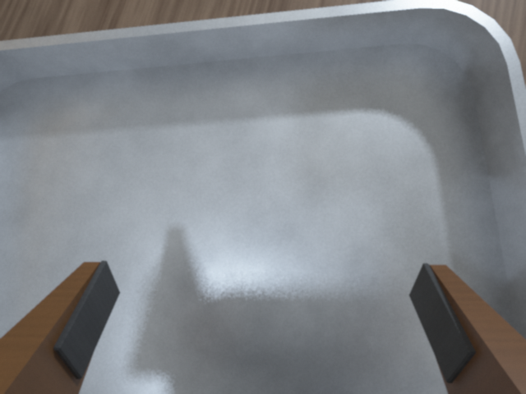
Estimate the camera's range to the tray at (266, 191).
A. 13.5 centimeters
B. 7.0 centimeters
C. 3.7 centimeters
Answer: A.
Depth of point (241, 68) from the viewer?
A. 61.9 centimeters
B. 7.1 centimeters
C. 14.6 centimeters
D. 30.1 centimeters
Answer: C.
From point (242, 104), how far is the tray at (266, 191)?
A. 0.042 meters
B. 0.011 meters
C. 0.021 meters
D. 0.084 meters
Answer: A.
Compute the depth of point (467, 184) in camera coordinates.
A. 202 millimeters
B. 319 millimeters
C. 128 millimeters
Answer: C.
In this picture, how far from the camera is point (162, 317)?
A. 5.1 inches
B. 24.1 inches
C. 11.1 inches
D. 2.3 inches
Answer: A.
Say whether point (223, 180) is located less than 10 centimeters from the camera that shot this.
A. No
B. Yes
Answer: A.
